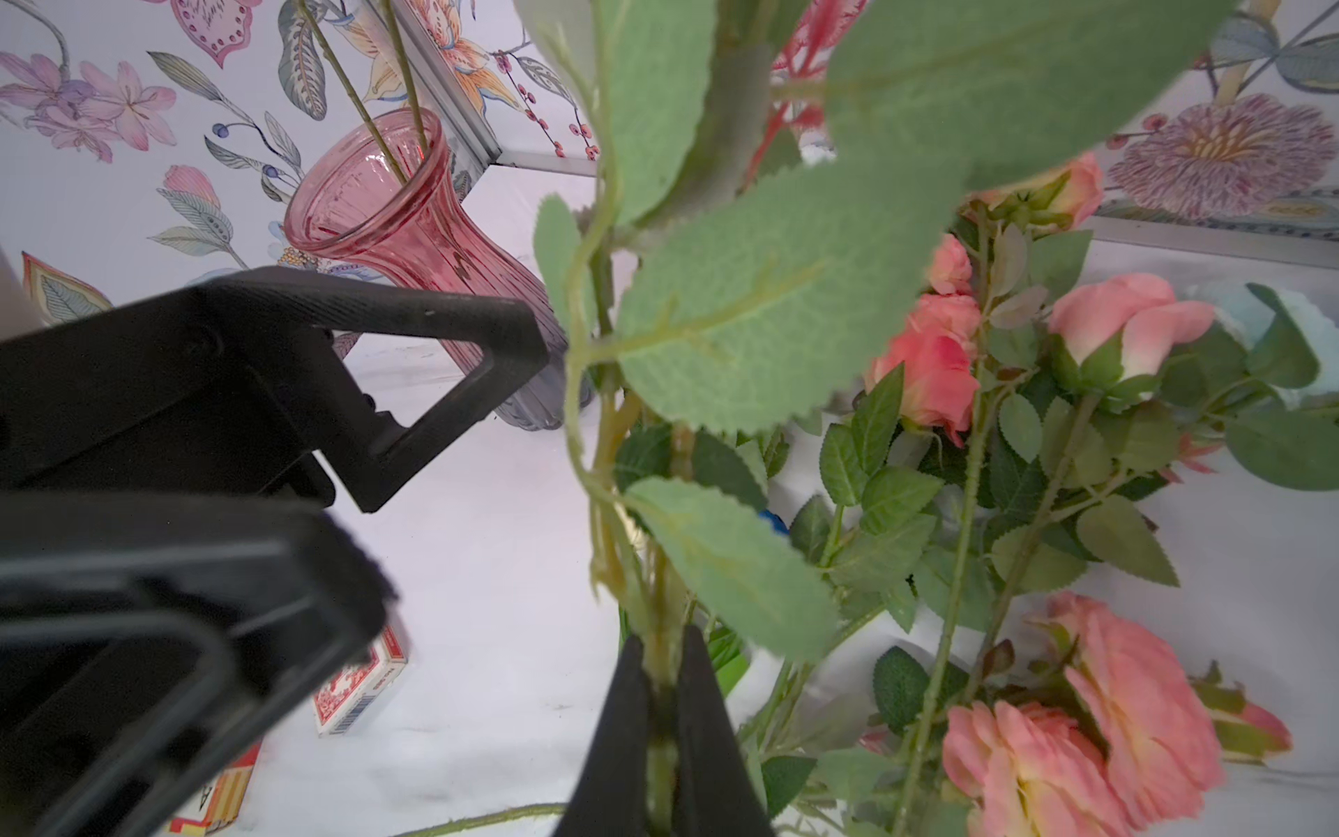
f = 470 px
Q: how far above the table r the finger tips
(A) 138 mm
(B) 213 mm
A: B
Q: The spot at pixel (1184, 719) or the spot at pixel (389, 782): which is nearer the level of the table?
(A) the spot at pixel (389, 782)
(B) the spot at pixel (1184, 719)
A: A
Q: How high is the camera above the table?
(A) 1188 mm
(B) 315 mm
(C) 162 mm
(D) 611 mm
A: B
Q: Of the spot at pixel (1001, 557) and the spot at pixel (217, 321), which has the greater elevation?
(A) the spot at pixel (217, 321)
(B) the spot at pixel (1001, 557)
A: A
